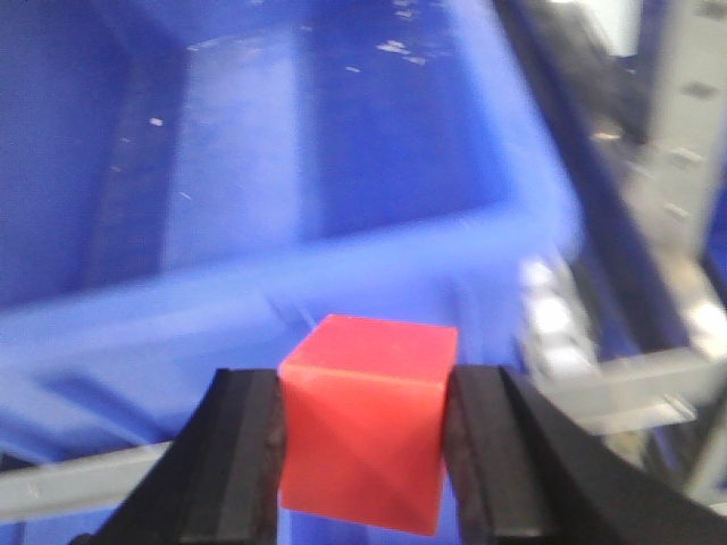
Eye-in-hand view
<question>Find the depth of the red block at 366,420.</question>
<answer>0.11 metres.</answer>
<question>Find the depth of the point at 165,290.</question>
<answer>0.22 metres.</answer>
<question>Find the depth of the point at 495,128.</question>
<answer>0.24 metres.</answer>
<question>Find the depth of the point at 389,486.</question>
<answer>0.11 metres.</answer>
<question>Find the depth of the point at 661,122.</question>
<answer>0.36 metres.</answer>
<question>Find the depth of the point at 273,235.</question>
<answer>0.44 metres.</answer>
<question>Say the depth of the point at 297,243.</question>
<answer>0.43 metres.</answer>
<question>What's the depth to the point at 473,484?</question>
<answer>0.08 metres.</answer>
